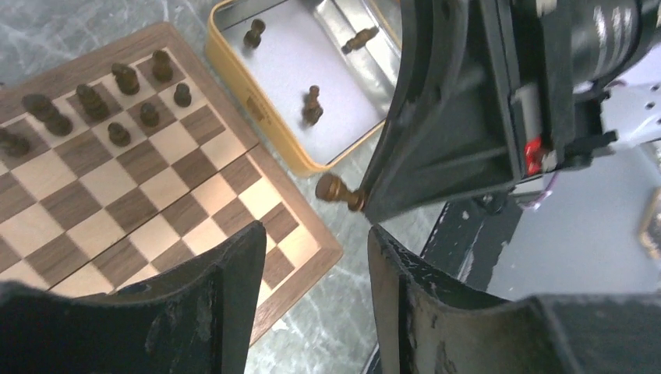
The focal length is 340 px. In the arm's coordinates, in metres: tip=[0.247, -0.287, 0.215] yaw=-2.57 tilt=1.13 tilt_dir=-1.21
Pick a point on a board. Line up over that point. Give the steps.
Board: pixel (113, 210)
Going straight down, the gripper lands at: (244, 243)
Error right in the image: about -0.109 m
Error up in the image: about 0.023 m
Image right, in the arm's axes = (cos(yaw), sin(yaw)) = (cos(-2.57), sin(-2.57)) = (-0.841, -0.541)
Image up, in the arm's axes = (-sin(yaw), cos(yaw)) = (0.541, -0.841)
Move = error right * image right + error up * image up = -0.109 * (-0.841, -0.541) + 0.023 * (0.541, -0.841) = (0.104, 0.040) m
Goal = tip + move = (0.247, -0.287) + (0.104, 0.040) = (0.351, -0.247) m
Length of the move = sqrt(0.104^2 + 0.040^2) = 0.111 m
Lined up already (within 0.02 m)? 0.111 >= 0.02, so no
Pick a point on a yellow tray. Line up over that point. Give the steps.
Yellow tray: pixel (269, 74)
Going straight down, the gripper lands at: (244, 243)
Error right in the image: about 0.018 m
Error up in the image: about 0.186 m
Image right, in the arm's axes = (cos(yaw), sin(yaw)) = (cos(-2.57), sin(-2.57)) = (-0.841, -0.541)
Image up, in the arm's axes = (-sin(yaw), cos(yaw)) = (0.541, -0.841)
Move = error right * image right + error up * image up = 0.018 * (-0.841, -0.541) + 0.186 * (0.541, -0.841) = (0.085, -0.166) m
Goal = tip + move = (0.247, -0.287) + (0.085, -0.166) = (0.332, -0.453) m
Length of the move = sqrt(0.085^2 + (-0.166)^2) = 0.186 m
Lined up already (within 0.02 m)? 0.186 >= 0.02, so no
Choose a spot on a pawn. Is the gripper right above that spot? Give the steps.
Pawn: pixel (182, 91)
Going straight down, the gripper lands at: (244, 243)
Error right in the image: about -0.065 m
Error up in the image: about 0.125 m
Image right, in the arm's axes = (cos(yaw), sin(yaw)) = (cos(-2.57), sin(-2.57)) = (-0.841, -0.541)
Image up, in the arm's axes = (-sin(yaw), cos(yaw)) = (0.541, -0.841)
Move = error right * image right + error up * image up = -0.065 * (-0.841, -0.541) + 0.125 * (0.541, -0.841) = (0.122, -0.070) m
Goal = tip + move = (0.247, -0.287) + (0.122, -0.070) = (0.369, -0.357) m
Length of the move = sqrt(0.122^2 + (-0.070)^2) = 0.141 m
Lined up (within 0.02 m)? 0.141 >= 0.02, so no
